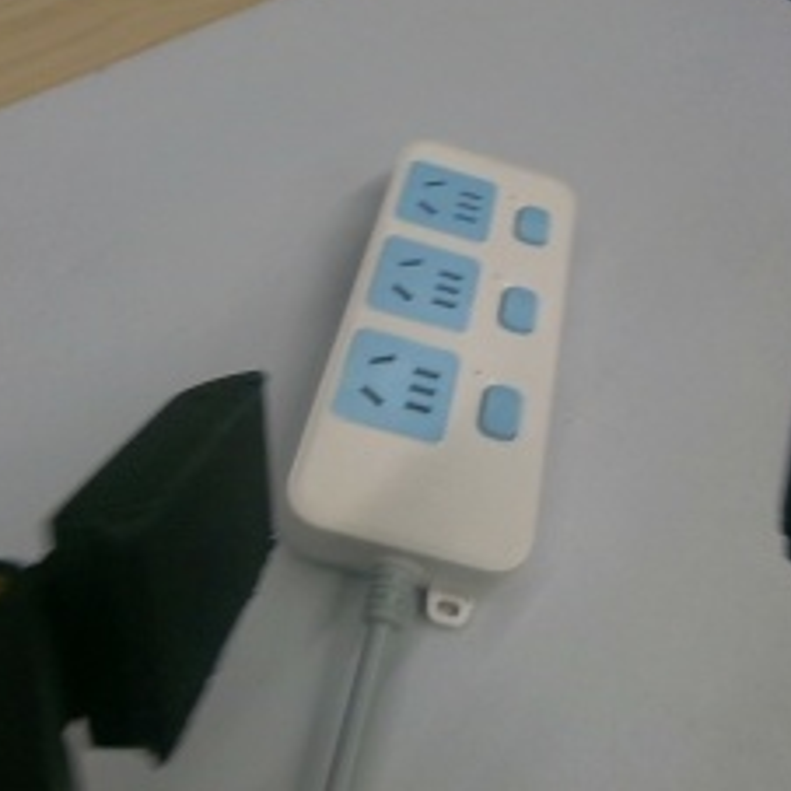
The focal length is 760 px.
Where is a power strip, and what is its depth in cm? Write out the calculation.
Location: (418, 470)
Endpoints: (336, 346), (548, 416)
Apparent span = √((548 - 336)² + (416 - 346)²) = 223 px
Real span ≈ 7.0 cm
Depth = focal length · real span / apparent span = 760 · 7.0 / 223 = 23.9 cm
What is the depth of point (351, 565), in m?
0.22
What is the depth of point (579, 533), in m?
0.25
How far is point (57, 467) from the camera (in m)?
0.23
